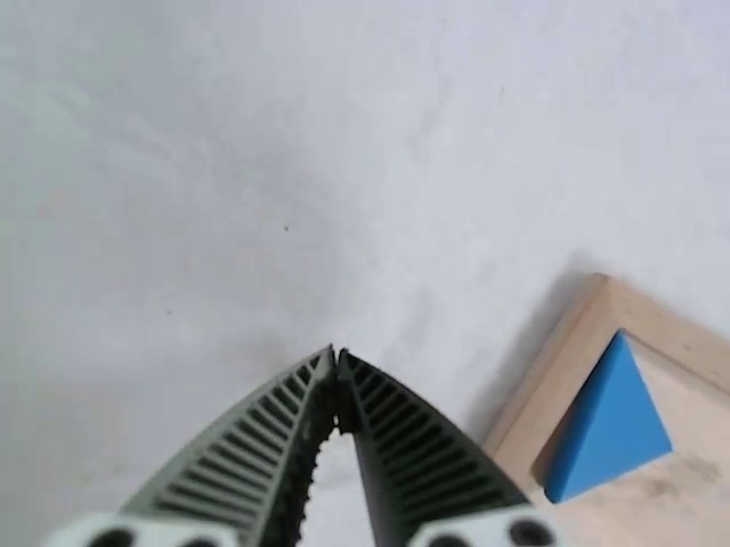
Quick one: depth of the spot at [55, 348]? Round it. 14 cm.
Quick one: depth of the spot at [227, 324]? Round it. 14 cm.
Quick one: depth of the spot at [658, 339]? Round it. 13 cm.
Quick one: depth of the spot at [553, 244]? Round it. 14 cm.
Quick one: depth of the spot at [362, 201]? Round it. 13 cm.
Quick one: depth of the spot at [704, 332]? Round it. 13 cm.
